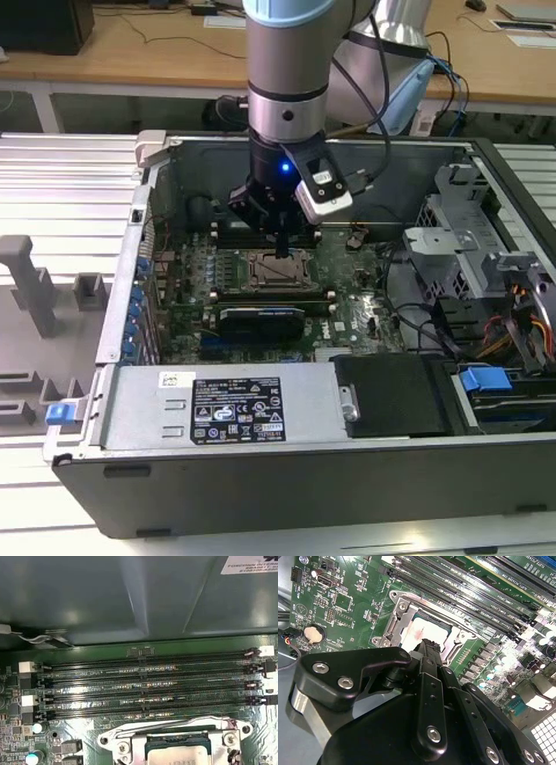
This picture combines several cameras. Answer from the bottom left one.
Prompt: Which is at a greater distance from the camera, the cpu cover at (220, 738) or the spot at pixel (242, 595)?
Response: the cpu cover at (220, 738)

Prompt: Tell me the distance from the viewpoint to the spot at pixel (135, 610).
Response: 0.143m

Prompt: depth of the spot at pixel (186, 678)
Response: 0.197m

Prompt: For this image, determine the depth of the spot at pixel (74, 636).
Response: 0.199m

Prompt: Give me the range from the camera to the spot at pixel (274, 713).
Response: 0.192m

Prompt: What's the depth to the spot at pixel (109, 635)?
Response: 0.194m

